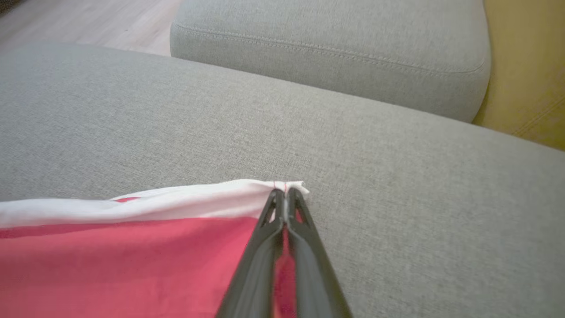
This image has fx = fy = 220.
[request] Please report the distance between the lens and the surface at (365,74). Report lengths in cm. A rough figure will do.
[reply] 33
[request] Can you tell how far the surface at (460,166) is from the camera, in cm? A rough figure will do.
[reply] 17
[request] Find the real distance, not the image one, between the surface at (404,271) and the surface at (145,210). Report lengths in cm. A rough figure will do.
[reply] 17
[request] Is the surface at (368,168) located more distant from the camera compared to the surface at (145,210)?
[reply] yes
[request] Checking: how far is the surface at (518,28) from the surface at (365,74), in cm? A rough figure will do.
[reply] 20
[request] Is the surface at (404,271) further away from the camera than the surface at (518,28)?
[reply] no
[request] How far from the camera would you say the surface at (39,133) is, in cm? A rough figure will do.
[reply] 22
